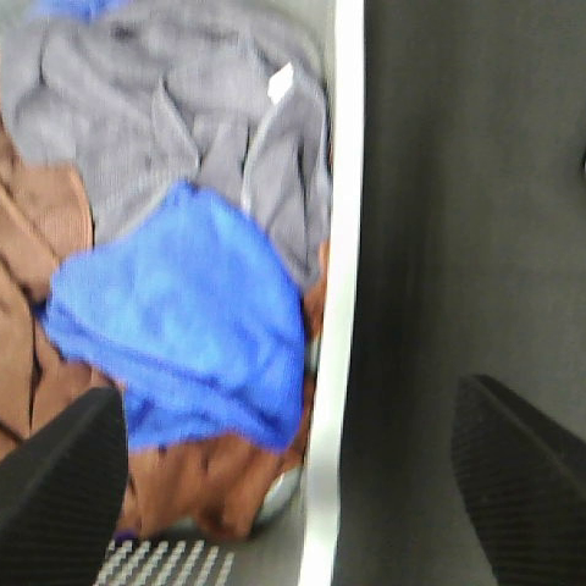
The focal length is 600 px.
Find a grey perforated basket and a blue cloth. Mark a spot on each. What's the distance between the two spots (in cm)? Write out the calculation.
Grey perforated basket: pixel (304, 560), depth ≈ 19.1 cm
Blue cloth: pixel (182, 308), depth ≈ 33.5 cm
Offset across the image ≈ 9.3 cm
Depth offset = 33.5 - 19.1 = 14.4 cm
Straight-line distance = sqrt(offset across the image^2 + depth offset^2) = sqrt(9.3^2 + 14.4^2) = 17.1 cm
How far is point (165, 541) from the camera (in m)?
0.339
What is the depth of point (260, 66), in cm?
36.4
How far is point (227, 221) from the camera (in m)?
0.343
